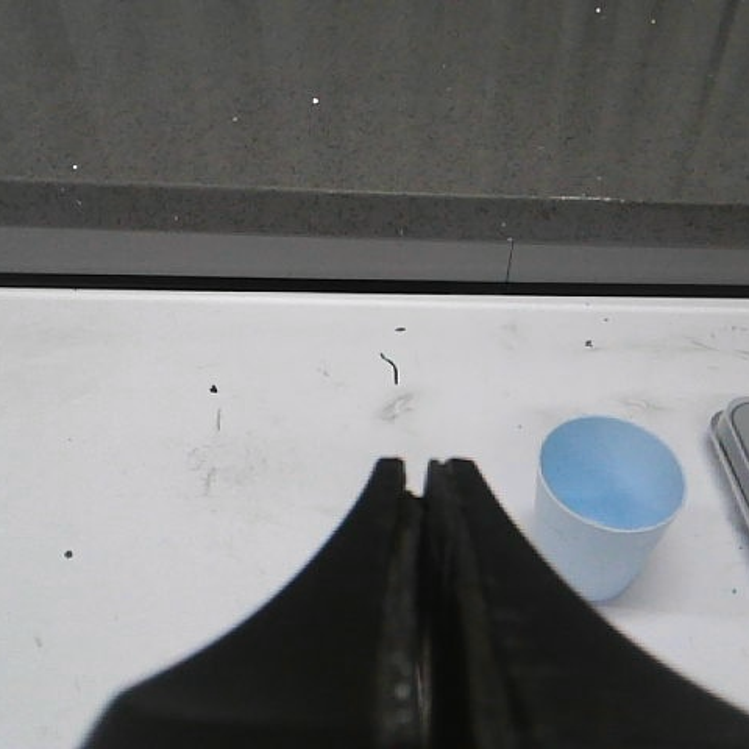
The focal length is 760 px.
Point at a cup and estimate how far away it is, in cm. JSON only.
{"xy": [610, 484], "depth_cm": 44.3}
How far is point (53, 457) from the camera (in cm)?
48.1
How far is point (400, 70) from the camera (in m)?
0.732
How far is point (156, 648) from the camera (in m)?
0.392
